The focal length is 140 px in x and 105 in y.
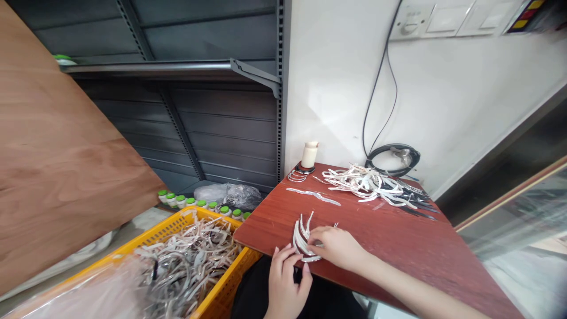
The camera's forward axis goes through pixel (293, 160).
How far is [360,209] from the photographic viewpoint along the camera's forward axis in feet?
1.563

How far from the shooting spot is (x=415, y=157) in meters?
0.631

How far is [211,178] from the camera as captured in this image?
1.179 m

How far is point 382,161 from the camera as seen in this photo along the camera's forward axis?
27.83 inches

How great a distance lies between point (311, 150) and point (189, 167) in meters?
1.027

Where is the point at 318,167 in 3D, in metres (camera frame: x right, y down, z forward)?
(0.135, 0.053, 0.751)

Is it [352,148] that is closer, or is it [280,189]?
[280,189]

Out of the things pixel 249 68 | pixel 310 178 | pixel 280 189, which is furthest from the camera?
pixel 310 178

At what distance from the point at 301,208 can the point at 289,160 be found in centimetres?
44.9

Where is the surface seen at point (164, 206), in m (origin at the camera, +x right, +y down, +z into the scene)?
(-0.890, 0.430, 0.965)

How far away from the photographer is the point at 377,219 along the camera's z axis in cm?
43.5

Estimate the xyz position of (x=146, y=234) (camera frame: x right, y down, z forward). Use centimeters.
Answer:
(-58.6, 39.9, 55.9)

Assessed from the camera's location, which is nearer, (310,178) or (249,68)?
(249,68)

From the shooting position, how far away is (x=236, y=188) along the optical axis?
988 millimetres

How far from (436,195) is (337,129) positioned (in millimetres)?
598

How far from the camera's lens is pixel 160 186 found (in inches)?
35.66

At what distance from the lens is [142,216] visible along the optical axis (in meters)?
0.958

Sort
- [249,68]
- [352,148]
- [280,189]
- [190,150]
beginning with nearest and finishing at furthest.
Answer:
1. [249,68]
2. [280,189]
3. [352,148]
4. [190,150]

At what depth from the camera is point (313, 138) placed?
2.416 ft

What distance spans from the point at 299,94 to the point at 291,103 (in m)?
0.064

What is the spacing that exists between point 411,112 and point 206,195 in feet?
3.971

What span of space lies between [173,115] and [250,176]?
68.9cm
